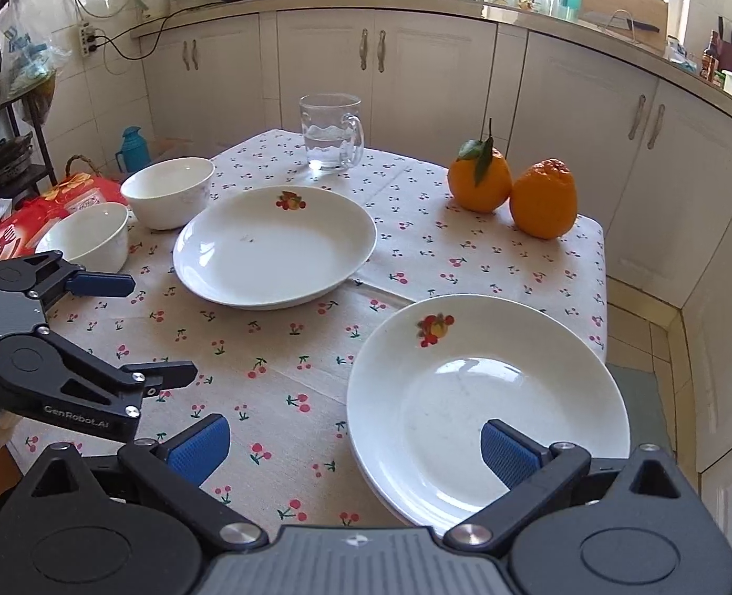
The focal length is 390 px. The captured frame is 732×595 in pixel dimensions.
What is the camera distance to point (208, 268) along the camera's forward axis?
0.342 m

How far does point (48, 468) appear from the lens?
59 mm

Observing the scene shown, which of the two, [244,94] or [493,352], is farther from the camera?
[244,94]

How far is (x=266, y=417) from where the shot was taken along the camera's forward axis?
0.240m

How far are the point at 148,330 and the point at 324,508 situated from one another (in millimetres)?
206

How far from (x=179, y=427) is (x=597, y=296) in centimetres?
39.4

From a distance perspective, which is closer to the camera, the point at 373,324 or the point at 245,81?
the point at 373,324

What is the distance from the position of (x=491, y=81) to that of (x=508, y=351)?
99.8cm

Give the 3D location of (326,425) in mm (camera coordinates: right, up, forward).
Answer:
(-25, -81, 239)

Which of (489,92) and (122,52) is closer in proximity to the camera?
(489,92)

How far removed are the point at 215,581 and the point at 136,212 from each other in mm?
418

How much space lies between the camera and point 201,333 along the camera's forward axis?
0.953 feet

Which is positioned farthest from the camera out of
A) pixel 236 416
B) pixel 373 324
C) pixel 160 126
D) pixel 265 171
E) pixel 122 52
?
pixel 160 126

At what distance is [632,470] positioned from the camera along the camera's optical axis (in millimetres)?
68

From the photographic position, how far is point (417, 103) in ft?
3.672

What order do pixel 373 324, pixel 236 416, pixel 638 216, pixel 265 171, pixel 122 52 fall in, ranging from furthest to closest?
pixel 122 52
pixel 638 216
pixel 265 171
pixel 373 324
pixel 236 416

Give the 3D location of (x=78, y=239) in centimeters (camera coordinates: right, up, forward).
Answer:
(-31.4, 7.1, 34.2)

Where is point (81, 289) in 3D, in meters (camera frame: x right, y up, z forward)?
(-0.207, 0.011, 0.231)

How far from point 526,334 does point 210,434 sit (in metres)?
0.233

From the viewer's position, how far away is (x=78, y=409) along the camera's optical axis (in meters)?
0.134

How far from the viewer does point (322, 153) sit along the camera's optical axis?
0.491 meters

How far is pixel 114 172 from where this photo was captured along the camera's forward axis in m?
1.482

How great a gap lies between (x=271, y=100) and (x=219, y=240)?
3.966ft
